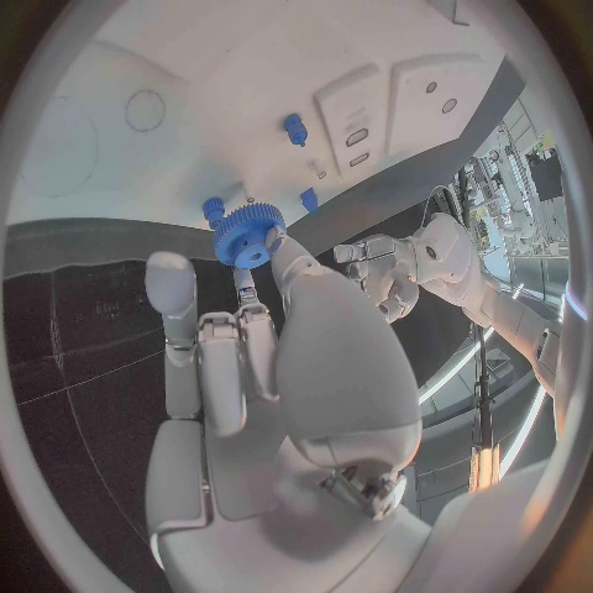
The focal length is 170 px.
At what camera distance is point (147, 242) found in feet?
0.48

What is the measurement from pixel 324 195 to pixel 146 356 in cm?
68.3

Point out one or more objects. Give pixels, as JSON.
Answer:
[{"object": "gear", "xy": [251, 234]}]

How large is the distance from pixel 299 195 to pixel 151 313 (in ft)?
2.06

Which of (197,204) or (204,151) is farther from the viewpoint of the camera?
(197,204)

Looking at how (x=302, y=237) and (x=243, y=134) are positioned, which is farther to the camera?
(x=302, y=237)

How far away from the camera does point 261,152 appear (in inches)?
4.78

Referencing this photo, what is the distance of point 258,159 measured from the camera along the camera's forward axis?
0.421 ft

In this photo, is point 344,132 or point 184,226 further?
point 184,226

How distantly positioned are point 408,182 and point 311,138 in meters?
0.28

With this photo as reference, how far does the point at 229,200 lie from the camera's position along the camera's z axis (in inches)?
6.36

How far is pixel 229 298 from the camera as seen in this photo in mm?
713

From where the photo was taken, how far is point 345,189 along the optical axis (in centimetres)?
23.8

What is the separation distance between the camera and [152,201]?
0.11 metres

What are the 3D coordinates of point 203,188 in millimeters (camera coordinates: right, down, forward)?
(-80, -79, 128)

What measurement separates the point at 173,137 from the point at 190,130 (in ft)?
0.04

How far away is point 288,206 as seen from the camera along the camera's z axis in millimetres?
229

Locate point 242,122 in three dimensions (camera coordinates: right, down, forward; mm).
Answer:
(-33, -96, 89)
